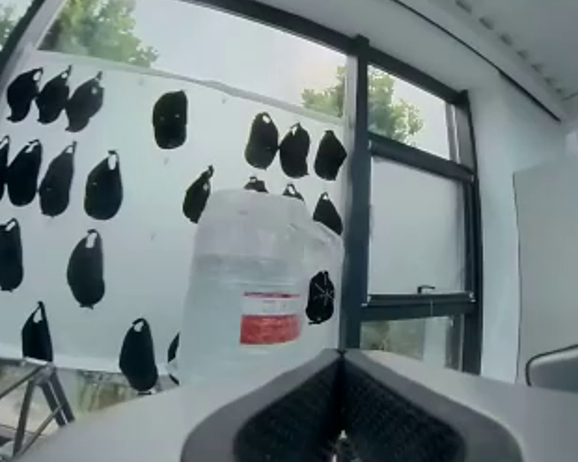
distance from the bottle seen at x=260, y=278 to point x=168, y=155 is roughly 0.78 metres
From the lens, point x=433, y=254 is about 1.39 metres away.
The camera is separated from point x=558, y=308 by 0.97 metres.
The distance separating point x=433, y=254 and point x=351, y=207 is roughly 0.58 metres.
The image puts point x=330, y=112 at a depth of 1.30 metres.
